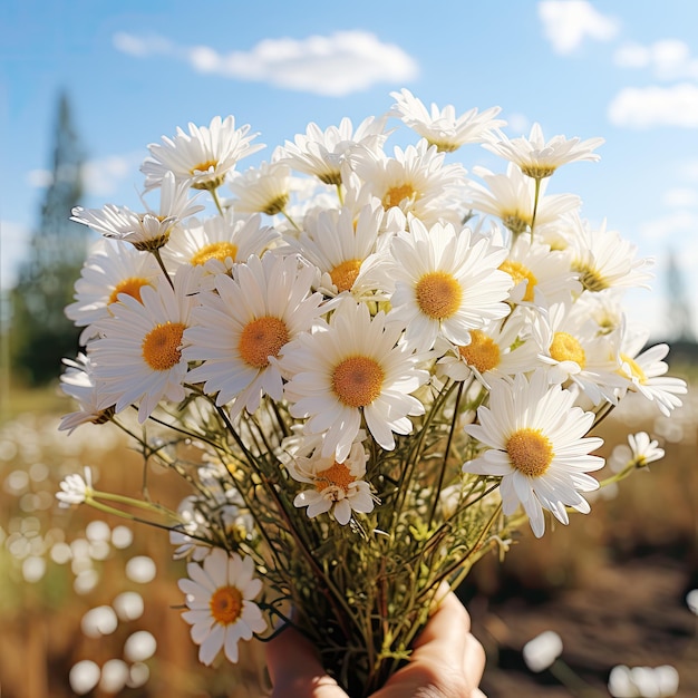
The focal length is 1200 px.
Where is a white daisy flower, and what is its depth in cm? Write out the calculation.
Position in the image: (250, 329)
Edges: (213, 394), (292, 255)
Size in pixels = √((292 - 213)² + (394 - 255)²) = 160 px
Real size ≈ 6.3 cm
Distance = focal length × real size / size in pixels = 1200 × 6.3 / 160 = 47.2 cm
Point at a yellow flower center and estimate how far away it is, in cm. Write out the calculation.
Position in the image: (262, 340)
Edges: (243, 360), (281, 320)
Size in pixels = √((281 - 243)² + (360 - 320)²) = 55 px
Real size ≈ 2.2 cm
Distance = focal length × real size / size in pixels = 1200 × 2.2 / 55 = 48.0 cm
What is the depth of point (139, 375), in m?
0.484
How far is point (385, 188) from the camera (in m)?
0.535
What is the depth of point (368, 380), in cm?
47.2
